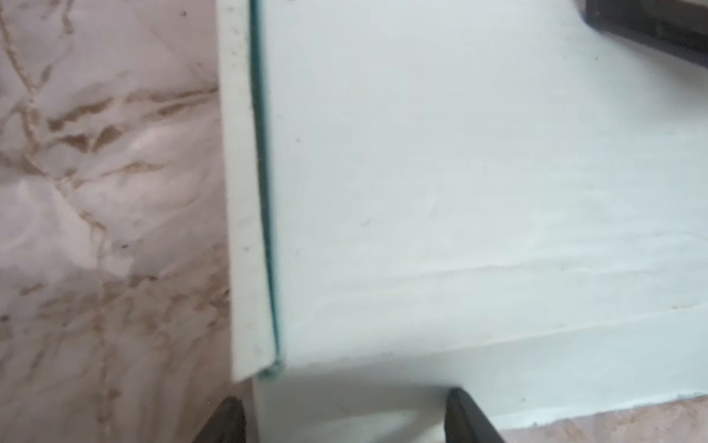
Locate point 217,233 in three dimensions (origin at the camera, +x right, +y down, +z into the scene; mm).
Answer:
(-39, 3, 111)

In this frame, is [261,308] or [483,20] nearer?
[261,308]

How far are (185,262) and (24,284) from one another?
0.123 feet

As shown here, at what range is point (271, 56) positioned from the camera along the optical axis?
8.3 cm

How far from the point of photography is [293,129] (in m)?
0.081

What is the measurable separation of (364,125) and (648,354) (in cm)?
9.3

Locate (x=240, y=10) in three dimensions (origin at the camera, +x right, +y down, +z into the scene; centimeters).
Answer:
(-2.5, -4.3, 8.3)

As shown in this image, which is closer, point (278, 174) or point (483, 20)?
point (278, 174)

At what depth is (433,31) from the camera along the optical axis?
96mm

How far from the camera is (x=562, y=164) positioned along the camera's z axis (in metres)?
0.098

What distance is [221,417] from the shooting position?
0.287ft

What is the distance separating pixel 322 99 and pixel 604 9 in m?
0.080

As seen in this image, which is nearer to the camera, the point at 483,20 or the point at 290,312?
the point at 290,312

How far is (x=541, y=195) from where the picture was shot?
0.094 m

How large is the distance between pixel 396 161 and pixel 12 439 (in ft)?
0.350

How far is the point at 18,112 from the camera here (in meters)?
0.102

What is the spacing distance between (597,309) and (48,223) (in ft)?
0.442

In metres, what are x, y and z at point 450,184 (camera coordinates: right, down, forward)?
(0.022, -0.008, 0.089)

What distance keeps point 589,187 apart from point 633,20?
1.70 inches

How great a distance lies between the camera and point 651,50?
0.111m

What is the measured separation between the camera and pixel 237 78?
0.080 m
